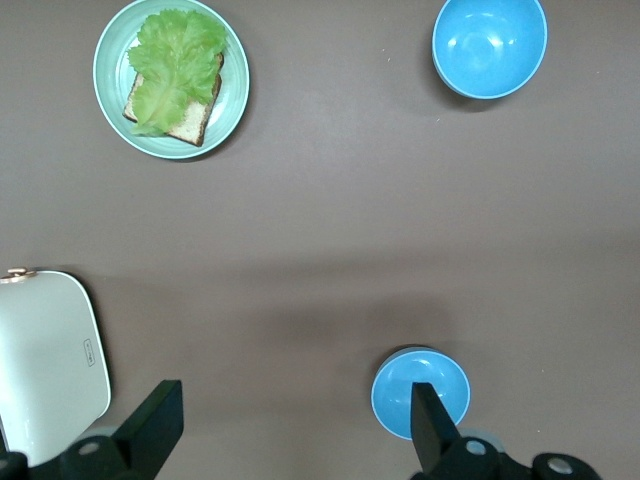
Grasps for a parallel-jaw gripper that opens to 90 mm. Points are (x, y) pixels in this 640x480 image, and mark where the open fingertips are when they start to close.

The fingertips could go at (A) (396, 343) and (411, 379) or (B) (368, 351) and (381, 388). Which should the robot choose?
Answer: A

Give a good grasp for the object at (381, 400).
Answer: [[400, 341], [413, 377]]

